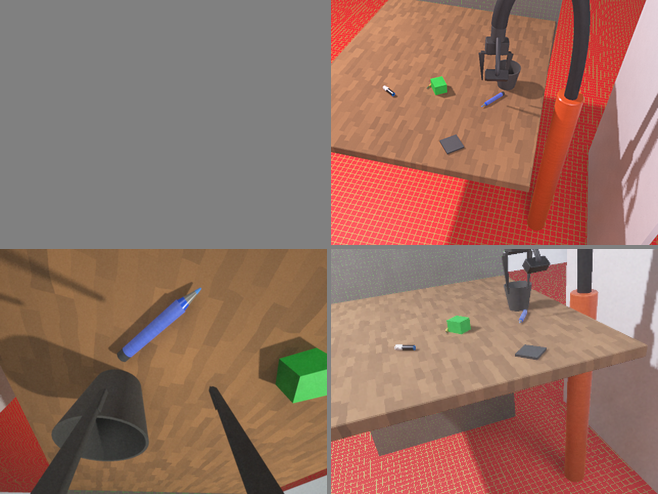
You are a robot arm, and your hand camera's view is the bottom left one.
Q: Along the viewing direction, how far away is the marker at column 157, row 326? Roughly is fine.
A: 137 millimeters
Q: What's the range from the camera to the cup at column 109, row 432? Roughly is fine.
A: 186 millimeters
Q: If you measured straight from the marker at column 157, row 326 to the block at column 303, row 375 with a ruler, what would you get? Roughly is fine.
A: 161 millimeters
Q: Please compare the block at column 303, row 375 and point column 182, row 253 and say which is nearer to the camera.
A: Point column 182, row 253
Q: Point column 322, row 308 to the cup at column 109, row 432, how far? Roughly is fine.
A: 268 millimeters
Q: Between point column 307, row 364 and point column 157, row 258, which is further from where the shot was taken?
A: Point column 307, row 364
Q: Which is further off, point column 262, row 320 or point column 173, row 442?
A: Point column 173, row 442
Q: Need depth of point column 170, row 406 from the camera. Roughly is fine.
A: 231 millimeters
